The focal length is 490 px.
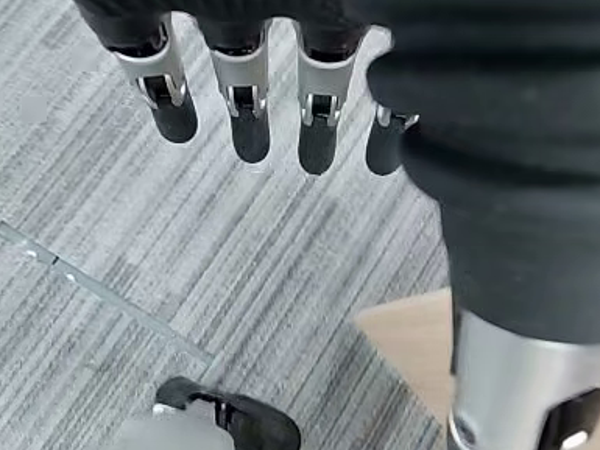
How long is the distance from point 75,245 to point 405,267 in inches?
17.40

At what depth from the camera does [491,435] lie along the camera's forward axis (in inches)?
2.95

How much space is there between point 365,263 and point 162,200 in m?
0.29

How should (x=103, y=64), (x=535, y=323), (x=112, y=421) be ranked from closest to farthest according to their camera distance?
(x=535, y=323)
(x=112, y=421)
(x=103, y=64)

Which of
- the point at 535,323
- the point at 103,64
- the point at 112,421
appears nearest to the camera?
the point at 535,323

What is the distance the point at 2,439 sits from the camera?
0.54 metres

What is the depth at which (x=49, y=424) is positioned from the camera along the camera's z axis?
0.55 metres

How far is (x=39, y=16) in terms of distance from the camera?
676 mm

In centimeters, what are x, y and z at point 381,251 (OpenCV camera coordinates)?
(11.3, 3.8, 68.2)

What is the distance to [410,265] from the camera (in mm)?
685

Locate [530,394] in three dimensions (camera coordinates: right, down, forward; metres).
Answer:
(0.033, 0.024, 0.069)

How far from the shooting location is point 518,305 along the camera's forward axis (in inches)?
2.42

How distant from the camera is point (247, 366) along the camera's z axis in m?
0.61

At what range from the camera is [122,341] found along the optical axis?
0.59 meters

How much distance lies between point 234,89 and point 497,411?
134 millimetres

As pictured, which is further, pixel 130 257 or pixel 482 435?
pixel 130 257

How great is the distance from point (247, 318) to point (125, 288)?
0.16 metres

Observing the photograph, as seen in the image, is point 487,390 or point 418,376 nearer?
point 487,390

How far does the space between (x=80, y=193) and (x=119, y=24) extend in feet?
1.86

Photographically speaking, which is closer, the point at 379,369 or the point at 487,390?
the point at 487,390

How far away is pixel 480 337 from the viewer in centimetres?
7.0

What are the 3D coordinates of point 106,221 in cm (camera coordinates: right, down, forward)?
(-25.1, -0.3, 62.4)

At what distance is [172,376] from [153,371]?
0.02 meters
